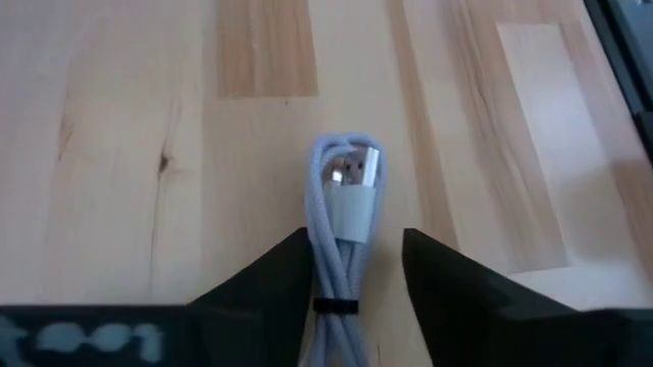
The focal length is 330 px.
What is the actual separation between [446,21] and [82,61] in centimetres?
13.0

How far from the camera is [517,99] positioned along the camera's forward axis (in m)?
0.125

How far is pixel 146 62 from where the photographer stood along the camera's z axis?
0.107 metres

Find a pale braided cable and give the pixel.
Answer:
[343,220]

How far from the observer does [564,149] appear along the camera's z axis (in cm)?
12.3

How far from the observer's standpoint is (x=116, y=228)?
0.308ft

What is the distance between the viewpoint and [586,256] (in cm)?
11.4

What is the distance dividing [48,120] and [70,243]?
3.8cm

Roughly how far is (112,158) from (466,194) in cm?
11.4

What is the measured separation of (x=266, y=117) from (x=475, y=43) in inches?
3.45

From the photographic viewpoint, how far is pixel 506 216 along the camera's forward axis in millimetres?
113

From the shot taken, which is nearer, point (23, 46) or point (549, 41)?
point (23, 46)

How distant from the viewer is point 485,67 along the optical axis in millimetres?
127

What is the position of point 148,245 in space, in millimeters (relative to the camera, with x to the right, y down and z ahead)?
(-52, 17, 94)

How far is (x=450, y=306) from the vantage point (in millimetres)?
73

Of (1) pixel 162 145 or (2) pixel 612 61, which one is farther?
(2) pixel 612 61

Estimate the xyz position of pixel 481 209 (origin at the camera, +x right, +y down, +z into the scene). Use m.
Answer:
(0.052, 0.008, 0.112)
